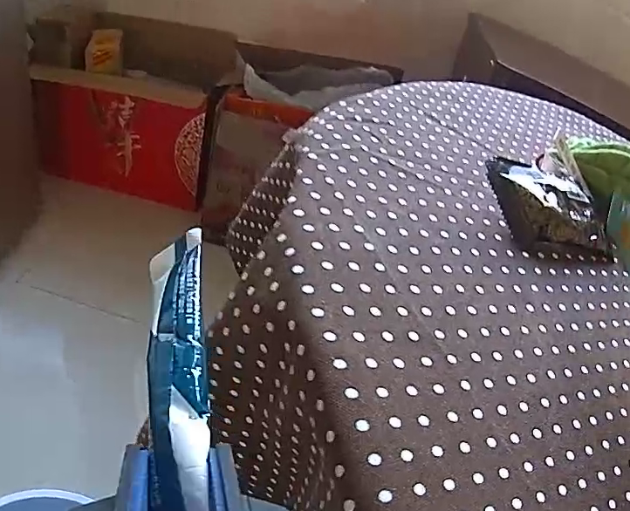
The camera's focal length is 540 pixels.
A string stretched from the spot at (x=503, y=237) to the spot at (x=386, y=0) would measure 1.040 metres.
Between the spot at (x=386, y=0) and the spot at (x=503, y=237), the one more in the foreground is the spot at (x=503, y=237).
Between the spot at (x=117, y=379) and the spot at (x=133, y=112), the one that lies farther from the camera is the spot at (x=133, y=112).
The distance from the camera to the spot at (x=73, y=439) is 0.818 metres.
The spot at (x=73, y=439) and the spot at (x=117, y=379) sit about 0.150 metres from each other.
